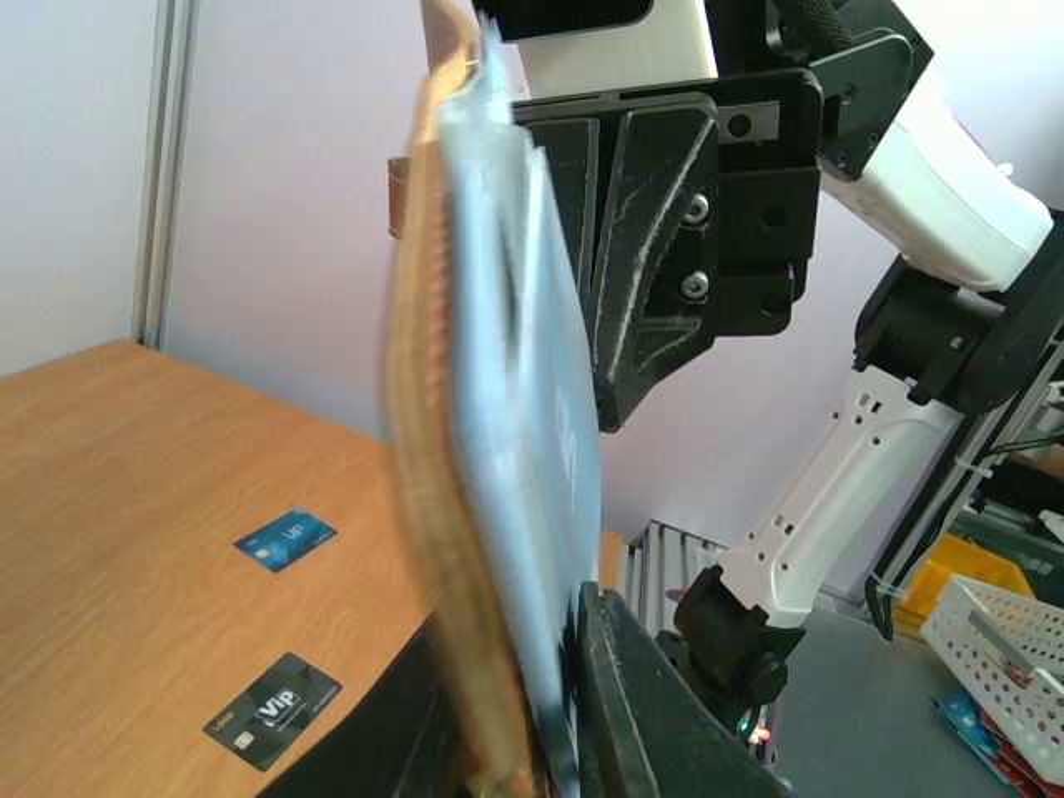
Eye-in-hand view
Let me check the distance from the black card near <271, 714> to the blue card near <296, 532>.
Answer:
The distance separating the black card near <271, 714> and the blue card near <296, 532> is roughly 0.200 meters.
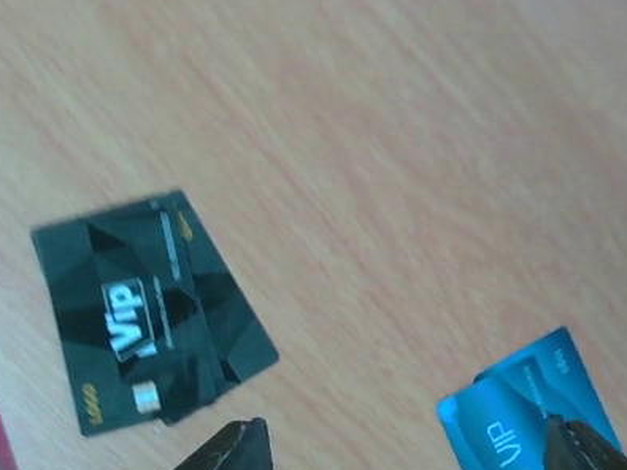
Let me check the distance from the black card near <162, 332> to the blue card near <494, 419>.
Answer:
The distance separating the black card near <162, 332> and the blue card near <494, 419> is roughly 0.153 meters.
